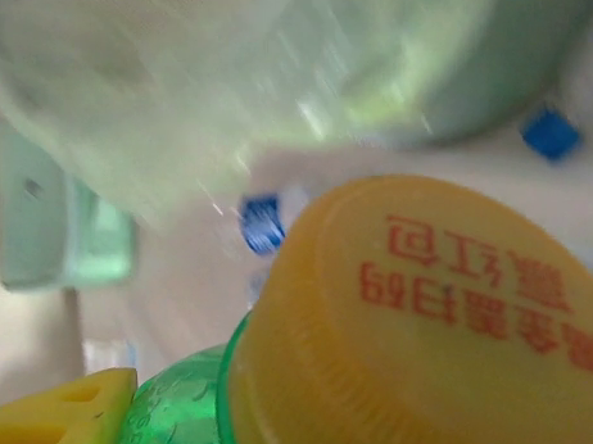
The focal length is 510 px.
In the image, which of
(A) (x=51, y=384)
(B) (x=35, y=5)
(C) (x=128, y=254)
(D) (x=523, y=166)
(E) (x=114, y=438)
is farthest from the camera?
(A) (x=51, y=384)

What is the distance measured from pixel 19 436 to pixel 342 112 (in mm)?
154

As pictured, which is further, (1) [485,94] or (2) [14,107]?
(1) [485,94]

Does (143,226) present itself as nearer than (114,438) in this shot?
No

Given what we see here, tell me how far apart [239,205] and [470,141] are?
247 millimetres

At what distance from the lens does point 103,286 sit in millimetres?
686

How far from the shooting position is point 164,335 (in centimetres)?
59.7

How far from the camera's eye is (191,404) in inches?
2.78

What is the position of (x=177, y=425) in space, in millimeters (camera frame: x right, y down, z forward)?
(-16, 28, 69)

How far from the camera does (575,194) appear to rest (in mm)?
322

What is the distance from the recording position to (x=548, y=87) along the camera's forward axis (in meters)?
0.306

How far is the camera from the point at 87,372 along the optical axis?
695 millimetres

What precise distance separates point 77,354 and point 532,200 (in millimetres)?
695

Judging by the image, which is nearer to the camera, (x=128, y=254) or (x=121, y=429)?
(x=121, y=429)

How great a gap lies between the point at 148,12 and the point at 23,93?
0.406 ft

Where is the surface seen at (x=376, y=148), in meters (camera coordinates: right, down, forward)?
(0.066, -0.061, 0.419)

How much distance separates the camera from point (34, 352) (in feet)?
2.372

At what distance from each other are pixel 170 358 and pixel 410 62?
0.502m

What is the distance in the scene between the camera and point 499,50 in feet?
0.720

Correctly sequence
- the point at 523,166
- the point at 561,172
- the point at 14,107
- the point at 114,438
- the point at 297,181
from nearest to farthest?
the point at 114,438, the point at 14,107, the point at 561,172, the point at 523,166, the point at 297,181

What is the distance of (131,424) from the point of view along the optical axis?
0.073m

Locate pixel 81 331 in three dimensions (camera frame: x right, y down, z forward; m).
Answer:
(-0.314, 0.160, 0.724)

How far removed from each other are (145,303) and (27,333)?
0.776 feet
